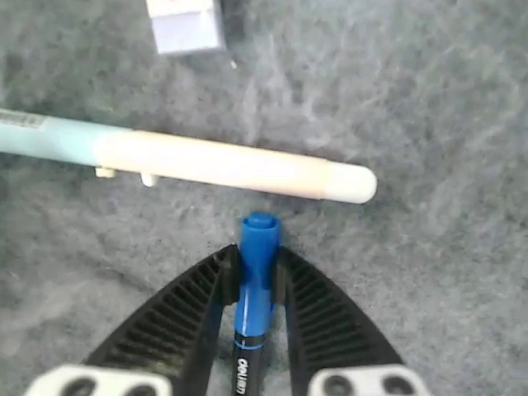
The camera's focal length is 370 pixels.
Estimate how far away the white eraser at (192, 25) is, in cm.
9.7
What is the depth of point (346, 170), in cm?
11.1
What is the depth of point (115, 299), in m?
0.134
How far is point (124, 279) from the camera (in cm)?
13.2
